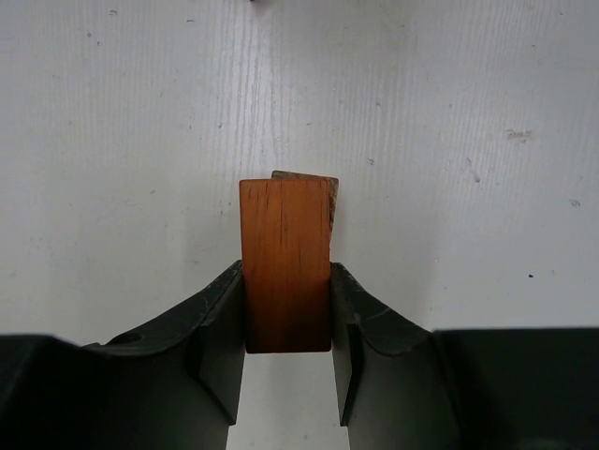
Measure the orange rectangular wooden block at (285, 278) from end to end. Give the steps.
Physical size: about 5.9 cm
Endpoints: (283, 180), (287, 352)
Size in pixels = sqrt((287 - 283)^2 + (352 - 180)^2) = 172 px
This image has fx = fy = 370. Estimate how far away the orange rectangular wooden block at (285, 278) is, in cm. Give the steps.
Depth = focal length * physical size / size in pixels = 370 * 5.9 / 172 = 12.7 cm
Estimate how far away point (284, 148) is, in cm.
21.4
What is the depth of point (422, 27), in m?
0.20
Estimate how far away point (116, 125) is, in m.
0.21
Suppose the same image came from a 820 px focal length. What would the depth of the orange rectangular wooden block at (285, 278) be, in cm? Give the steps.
Depth = focal length * physical size / size in pixels = 820 * 5.9 / 172 = 28.1 cm
